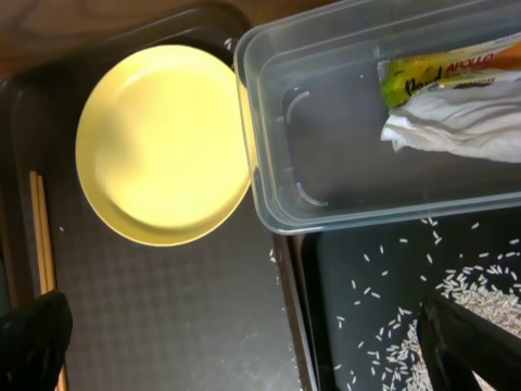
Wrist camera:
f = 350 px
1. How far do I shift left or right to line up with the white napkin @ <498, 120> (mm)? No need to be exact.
Right 186 millimeters.
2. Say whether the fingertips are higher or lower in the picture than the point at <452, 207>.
Lower.
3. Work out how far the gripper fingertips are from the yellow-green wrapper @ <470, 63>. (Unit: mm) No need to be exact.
Approximately 271 millimeters.
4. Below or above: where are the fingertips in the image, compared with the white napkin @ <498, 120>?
Below.
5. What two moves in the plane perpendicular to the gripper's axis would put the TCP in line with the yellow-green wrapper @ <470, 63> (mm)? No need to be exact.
Right 170 millimeters, up 52 millimeters.
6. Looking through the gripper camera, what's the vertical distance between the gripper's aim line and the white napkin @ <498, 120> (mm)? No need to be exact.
Up 15 millimeters.
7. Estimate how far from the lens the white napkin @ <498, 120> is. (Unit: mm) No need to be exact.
Approximately 252 millimeters.
